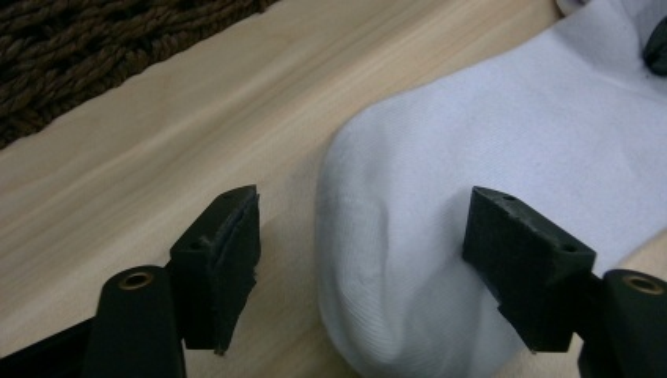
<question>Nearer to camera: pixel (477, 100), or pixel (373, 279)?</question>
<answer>pixel (373, 279)</answer>
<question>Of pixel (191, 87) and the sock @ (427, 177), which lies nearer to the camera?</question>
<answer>the sock @ (427, 177)</answer>
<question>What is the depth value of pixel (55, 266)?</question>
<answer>103 millimeters</answer>
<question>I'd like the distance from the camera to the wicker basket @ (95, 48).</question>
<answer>116 millimeters</answer>
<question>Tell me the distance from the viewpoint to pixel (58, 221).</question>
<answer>109 millimeters</answer>
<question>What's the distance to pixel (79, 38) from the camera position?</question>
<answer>111 millimeters</answer>
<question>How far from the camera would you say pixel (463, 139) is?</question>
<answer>108 millimeters</answer>
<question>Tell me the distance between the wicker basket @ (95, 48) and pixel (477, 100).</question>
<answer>133 millimeters</answer>
